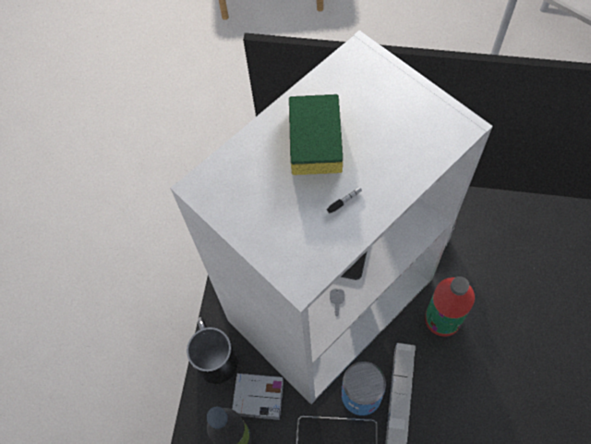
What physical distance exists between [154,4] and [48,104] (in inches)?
23.81

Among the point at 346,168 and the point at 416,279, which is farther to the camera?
the point at 416,279

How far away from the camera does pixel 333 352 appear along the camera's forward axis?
1270 millimetres

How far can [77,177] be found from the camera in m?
2.372

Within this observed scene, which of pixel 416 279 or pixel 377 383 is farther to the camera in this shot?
pixel 416 279

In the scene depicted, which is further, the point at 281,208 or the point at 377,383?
the point at 377,383

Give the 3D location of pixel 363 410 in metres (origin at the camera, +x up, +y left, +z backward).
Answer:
(-0.332, -0.120, -1.178)

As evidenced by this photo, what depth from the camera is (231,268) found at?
89.5 centimetres

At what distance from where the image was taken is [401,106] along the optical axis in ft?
2.850

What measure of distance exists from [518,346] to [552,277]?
0.163 meters

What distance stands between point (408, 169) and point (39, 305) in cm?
168.8

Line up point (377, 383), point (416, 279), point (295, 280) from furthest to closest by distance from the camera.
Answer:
point (416, 279)
point (377, 383)
point (295, 280)

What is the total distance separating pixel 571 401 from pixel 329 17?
6.104 ft

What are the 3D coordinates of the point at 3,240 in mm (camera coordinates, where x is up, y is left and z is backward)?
(-61, 997, -2276)

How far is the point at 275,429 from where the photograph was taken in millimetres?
1224

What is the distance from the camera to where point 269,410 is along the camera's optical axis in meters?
1.211

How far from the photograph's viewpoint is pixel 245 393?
1226mm

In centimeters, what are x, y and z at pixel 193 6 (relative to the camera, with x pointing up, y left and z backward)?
(87.3, 41.3, -270.2)

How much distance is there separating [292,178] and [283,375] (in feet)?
1.795

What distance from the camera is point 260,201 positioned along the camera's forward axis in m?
0.817

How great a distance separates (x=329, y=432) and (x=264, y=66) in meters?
0.835

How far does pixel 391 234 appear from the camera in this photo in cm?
108.1

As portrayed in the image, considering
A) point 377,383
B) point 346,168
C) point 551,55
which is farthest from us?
point 551,55
